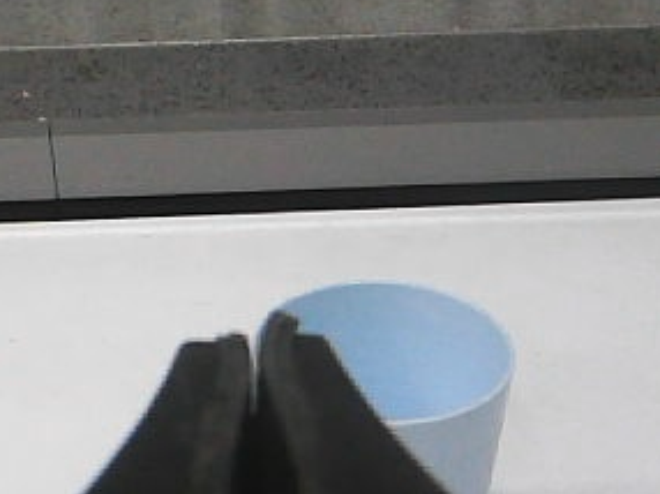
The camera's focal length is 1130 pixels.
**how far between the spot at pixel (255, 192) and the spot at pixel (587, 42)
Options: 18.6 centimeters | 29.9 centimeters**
18.6 centimeters

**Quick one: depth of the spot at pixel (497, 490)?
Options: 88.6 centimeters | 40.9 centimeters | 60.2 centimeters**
40.9 centimeters

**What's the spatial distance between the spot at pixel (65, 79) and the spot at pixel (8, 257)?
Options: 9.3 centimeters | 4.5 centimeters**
9.3 centimeters

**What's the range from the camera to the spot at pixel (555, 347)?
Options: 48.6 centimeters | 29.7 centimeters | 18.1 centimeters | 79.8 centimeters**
48.6 centimeters

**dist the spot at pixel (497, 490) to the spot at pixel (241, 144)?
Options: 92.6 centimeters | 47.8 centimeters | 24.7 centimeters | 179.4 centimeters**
24.7 centimeters

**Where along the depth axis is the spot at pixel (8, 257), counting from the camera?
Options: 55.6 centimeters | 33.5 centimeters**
55.6 centimeters

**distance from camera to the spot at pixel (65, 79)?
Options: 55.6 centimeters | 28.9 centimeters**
55.6 centimeters

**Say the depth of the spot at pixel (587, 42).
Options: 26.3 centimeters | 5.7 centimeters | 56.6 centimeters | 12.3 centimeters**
56.6 centimeters

